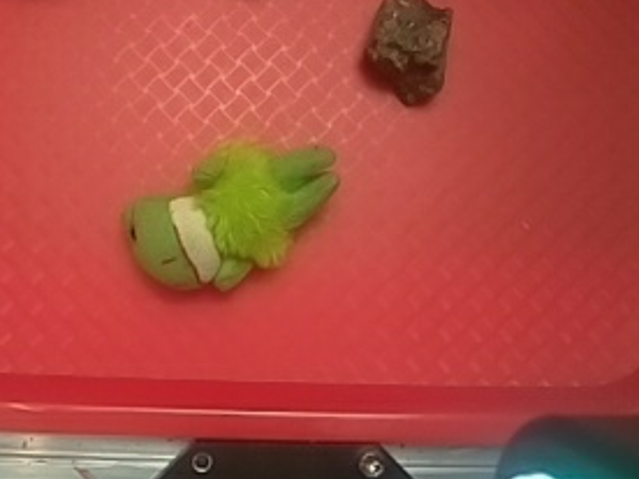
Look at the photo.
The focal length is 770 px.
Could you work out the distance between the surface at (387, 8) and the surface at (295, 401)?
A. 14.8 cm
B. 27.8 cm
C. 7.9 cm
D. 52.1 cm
A

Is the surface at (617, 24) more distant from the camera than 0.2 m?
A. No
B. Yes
B

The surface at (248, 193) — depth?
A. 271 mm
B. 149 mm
A

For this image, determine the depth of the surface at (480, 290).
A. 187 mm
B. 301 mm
B

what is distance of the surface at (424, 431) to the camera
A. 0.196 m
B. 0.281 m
B

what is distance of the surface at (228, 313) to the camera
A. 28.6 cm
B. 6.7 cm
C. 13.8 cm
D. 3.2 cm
A

